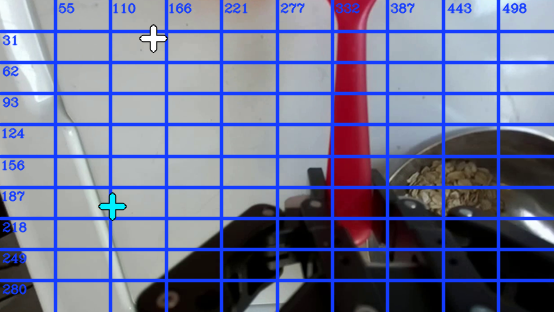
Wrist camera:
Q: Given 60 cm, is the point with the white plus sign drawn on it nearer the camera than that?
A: yes
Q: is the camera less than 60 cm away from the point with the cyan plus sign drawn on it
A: yes
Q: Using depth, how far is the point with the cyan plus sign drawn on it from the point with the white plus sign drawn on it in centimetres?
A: 13.9 cm
